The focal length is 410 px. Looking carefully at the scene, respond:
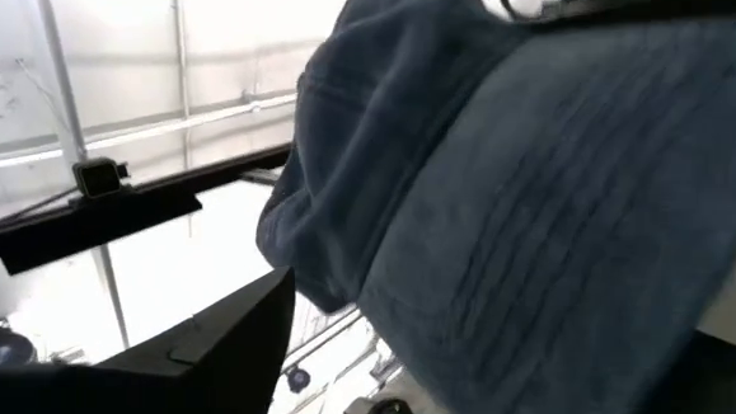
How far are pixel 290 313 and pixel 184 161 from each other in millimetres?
2537

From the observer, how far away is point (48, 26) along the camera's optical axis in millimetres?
1119

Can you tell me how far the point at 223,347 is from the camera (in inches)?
2.59

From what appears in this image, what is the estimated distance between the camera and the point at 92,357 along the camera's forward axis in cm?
243.1

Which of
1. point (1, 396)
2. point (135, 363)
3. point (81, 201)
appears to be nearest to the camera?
point (1, 396)

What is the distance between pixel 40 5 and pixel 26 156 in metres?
0.915

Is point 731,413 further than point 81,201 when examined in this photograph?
No

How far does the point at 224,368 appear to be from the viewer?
0.216 ft

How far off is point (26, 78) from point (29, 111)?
134mm

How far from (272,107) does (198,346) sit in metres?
2.662

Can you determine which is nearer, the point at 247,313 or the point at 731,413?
the point at 731,413

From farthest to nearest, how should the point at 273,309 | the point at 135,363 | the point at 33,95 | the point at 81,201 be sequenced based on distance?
the point at 33,95 → the point at 81,201 → the point at 273,309 → the point at 135,363

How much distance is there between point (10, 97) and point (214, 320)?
6.814 feet

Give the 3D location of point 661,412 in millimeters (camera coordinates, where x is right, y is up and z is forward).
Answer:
(45, -31, 62)

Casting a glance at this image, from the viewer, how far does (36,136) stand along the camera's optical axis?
1704 mm

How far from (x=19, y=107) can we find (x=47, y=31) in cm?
70.6

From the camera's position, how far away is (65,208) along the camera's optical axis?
546mm

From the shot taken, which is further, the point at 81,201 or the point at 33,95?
the point at 33,95

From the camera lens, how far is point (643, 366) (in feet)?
0.213

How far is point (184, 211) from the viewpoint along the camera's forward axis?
661mm

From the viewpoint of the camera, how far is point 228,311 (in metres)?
0.076

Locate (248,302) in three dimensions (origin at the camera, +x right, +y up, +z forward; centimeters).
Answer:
(-2.3, -1.9, 8.0)

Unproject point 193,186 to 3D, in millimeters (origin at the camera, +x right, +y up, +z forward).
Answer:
(-282, 34, 664)
